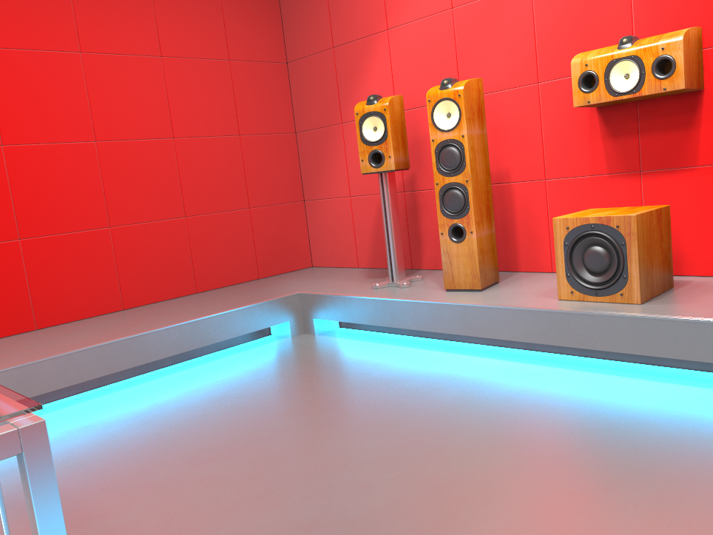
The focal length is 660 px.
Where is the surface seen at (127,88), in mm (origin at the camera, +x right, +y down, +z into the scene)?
(-1369, -1070, 3943)

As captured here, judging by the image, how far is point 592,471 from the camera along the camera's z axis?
1.80 metres

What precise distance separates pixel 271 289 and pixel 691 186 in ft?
7.85

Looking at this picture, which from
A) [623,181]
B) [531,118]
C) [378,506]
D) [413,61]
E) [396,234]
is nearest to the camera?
[378,506]

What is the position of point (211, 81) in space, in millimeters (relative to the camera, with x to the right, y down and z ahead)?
(-956, -1227, 4334)

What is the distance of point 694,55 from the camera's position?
9.07 ft

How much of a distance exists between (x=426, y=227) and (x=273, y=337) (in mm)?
1166

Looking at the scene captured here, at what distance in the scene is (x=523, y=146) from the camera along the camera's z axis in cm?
353

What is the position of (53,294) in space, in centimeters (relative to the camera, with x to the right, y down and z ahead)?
(-169, 15, 366)

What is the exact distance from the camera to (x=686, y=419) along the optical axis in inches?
81.5

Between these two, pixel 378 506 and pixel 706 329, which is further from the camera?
pixel 706 329

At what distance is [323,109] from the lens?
4.58 metres

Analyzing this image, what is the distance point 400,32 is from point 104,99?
1.80m

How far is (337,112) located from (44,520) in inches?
161

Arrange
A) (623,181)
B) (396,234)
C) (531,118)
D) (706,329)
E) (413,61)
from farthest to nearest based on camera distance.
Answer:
1. (413,61)
2. (396,234)
3. (531,118)
4. (623,181)
5. (706,329)

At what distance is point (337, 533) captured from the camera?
64.5 inches

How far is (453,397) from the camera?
2.51 m

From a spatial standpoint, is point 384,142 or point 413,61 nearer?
point 384,142

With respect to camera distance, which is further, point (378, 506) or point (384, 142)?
point (384, 142)

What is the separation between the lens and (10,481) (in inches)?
86.9

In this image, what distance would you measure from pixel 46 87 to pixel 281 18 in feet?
5.91

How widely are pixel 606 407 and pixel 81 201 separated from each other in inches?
118

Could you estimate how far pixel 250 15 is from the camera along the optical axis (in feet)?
14.9
